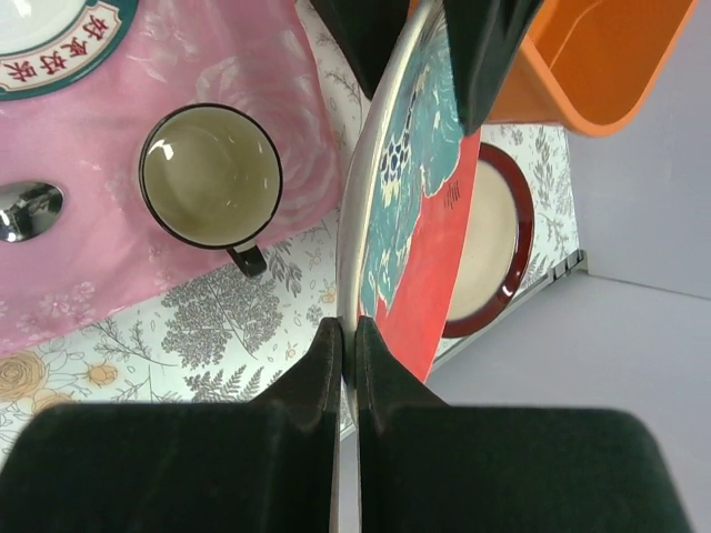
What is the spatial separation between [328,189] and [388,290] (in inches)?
8.94

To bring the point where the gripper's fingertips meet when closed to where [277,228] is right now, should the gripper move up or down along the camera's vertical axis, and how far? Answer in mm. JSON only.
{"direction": "up", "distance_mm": 56}

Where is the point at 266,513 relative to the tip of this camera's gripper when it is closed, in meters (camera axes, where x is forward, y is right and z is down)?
(-0.116, -0.005, -0.001)

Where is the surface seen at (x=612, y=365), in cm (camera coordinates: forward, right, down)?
(50.0, 29.7, 10.9)

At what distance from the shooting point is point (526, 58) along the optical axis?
28.0 centimetres

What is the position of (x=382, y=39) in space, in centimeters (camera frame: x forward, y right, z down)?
(18.5, 1.1, -9.9)

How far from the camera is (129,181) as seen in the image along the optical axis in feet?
1.038

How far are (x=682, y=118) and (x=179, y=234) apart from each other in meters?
0.536

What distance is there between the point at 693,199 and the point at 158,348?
1.964 feet

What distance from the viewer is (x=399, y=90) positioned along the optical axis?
0.129 meters

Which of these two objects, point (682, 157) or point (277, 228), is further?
point (682, 157)

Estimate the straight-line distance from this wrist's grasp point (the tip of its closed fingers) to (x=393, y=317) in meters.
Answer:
0.039

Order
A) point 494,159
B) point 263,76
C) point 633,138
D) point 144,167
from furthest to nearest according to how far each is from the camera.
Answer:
point 633,138
point 494,159
point 263,76
point 144,167

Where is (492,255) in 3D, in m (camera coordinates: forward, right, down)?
(0.489, 0.153, -0.017)

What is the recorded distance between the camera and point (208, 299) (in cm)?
37.2

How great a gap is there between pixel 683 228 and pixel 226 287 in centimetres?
54.2

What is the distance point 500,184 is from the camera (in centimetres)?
47.1

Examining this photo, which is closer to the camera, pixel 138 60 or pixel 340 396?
pixel 340 396

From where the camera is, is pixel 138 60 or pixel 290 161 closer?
pixel 138 60

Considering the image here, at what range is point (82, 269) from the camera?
1.009 ft

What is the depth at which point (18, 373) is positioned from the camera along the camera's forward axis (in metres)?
0.310

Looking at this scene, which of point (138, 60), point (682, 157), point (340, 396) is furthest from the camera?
point (682, 157)

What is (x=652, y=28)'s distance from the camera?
14.70 inches

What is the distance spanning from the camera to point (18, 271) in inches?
11.43

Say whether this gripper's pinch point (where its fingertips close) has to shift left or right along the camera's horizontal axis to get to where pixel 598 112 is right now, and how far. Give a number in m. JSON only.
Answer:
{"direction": "right", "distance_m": 0.201}

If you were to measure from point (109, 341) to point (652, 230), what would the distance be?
0.631 m

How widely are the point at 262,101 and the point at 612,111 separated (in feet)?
0.928
